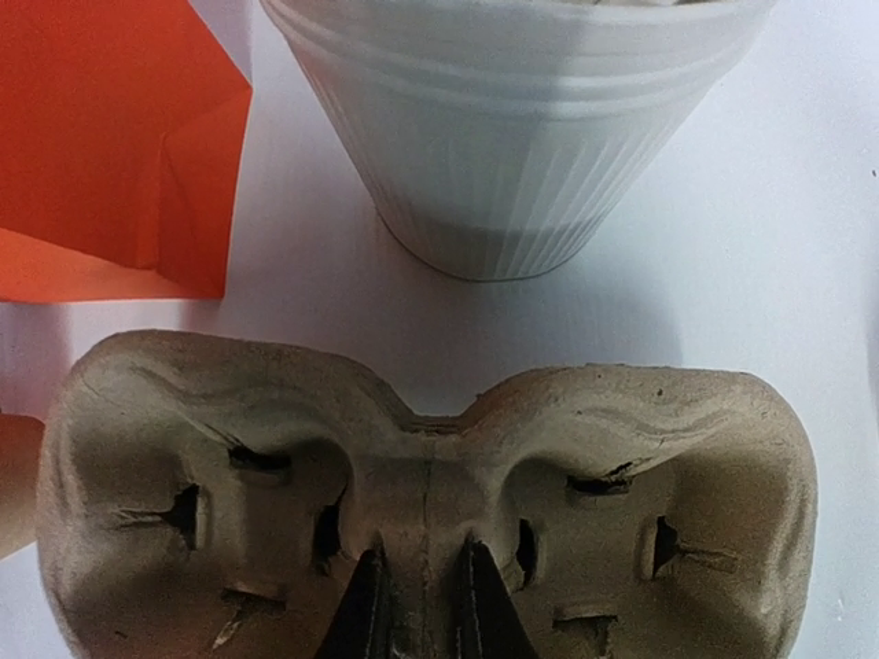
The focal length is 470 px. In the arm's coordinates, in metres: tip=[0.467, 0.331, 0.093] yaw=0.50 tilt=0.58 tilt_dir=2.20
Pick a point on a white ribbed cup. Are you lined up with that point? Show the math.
White ribbed cup: pixel (508, 137)
Spot straight below the gripper: (426, 571)
Gap right in the image: about 0.017 m
Gap up in the image: about 0.079 m
Image right, in the arm's axes = (cos(yaw), sin(yaw)) = (cos(0.50), sin(0.50)) = (0.878, 0.479)
Image up, in the arm's axes = (-sin(yaw), cos(yaw)) = (-0.479, 0.878)
Move = gap right * image right + gap up * image up = 0.017 * (0.878, 0.479) + 0.079 * (-0.479, 0.878) = (-0.023, 0.078) m
Target = tip + move = (0.467, 0.331) + (-0.023, 0.078) = (0.444, 0.409) m
Distance to move = sqrt((-0.023)^2 + 0.078^2) = 0.081 m
Lined up (within 0.02 m)? 0.081 >= 0.02, so no
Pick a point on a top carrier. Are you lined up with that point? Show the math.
Top carrier: pixel (426, 467)
Spot straight below the gripper: (426, 571)
Gap right in the image: about 0.001 m
Gap up in the image: about 0.025 m
Image right, in the arm's axes = (cos(yaw), sin(yaw)) = (cos(0.50), sin(0.50)) = (0.878, 0.479)
Image up, in the arm's axes = (-sin(yaw), cos(yaw)) = (-0.479, 0.878)
Move = gap right * image right + gap up * image up = 0.001 * (0.878, 0.479) + 0.025 * (-0.479, 0.878) = (-0.011, 0.022) m
Target = tip + move = (0.467, 0.331) + (-0.011, 0.022) = (0.456, 0.353) m
Distance to move = sqrt((-0.011)^2 + 0.022^2) = 0.025 m
Lined up (within 0.02 m)? 0.025 >= 0.02, so no
